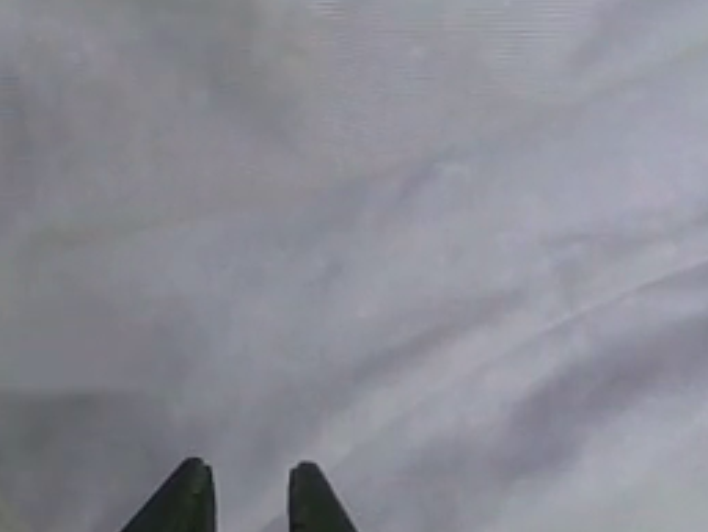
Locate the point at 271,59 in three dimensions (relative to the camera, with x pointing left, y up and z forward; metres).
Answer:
(0.013, 0.032, 0.169)

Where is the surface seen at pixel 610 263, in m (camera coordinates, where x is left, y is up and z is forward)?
(-0.047, 0.000, 0.201)

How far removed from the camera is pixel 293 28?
0.17 metres

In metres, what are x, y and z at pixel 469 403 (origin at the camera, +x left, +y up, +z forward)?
(-0.021, -0.025, 0.196)

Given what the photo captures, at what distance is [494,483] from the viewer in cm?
20.3

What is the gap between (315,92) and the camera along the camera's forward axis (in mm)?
173

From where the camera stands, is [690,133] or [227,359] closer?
[227,359]

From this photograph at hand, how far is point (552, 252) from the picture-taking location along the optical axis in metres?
0.20

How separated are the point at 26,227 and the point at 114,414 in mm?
33

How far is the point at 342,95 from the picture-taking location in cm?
17.5

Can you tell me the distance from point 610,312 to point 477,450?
0.04m

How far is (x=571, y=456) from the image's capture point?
209 mm

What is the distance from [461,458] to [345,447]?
2.4 cm

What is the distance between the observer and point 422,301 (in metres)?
0.19

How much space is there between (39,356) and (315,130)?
0.06 m

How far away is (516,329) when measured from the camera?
0.644 feet

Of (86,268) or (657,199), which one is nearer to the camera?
(86,268)

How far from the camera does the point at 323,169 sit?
0.578ft

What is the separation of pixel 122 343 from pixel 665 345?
10.5 centimetres

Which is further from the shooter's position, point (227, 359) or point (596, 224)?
point (596, 224)

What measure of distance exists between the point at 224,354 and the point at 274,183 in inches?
1.14
